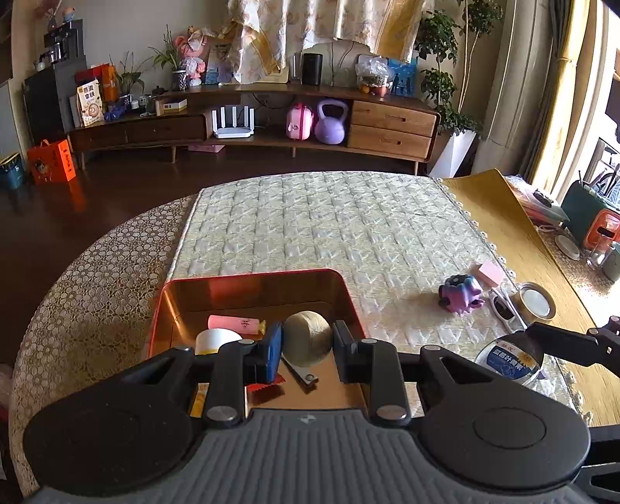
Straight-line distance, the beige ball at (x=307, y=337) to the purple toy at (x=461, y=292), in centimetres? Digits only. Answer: 26
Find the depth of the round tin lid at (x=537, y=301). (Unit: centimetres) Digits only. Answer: 33
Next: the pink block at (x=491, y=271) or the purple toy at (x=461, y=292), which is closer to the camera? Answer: purple toy
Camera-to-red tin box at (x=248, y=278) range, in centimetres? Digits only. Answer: 28
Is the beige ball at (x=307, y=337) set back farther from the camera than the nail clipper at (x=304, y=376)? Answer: Nope.
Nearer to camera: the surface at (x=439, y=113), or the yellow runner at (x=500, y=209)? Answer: yellow runner at (x=500, y=209)
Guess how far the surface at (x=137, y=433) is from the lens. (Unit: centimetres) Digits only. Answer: 5
